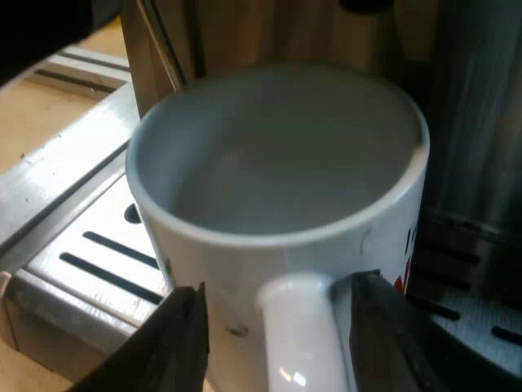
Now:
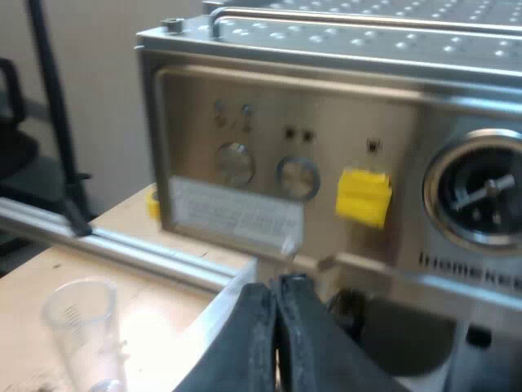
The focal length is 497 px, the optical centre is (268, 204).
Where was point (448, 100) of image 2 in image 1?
out of view
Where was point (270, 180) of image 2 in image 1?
out of view
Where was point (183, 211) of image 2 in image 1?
out of view
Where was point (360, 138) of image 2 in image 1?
out of view
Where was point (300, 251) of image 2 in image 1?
out of view
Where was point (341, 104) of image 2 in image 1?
out of view
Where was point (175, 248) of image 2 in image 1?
[111, 54]
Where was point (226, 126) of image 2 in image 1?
out of view
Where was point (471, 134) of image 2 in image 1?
out of view
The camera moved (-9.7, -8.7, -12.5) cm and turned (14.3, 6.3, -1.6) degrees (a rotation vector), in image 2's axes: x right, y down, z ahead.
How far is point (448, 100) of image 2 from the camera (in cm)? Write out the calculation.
Same point in image 1: out of view, so can't triangulate
Depth by eye: about 17.4 cm
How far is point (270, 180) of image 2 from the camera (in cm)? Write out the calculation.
Same point in image 1: out of view, so can't triangulate
Depth by eye: about 21.6 cm
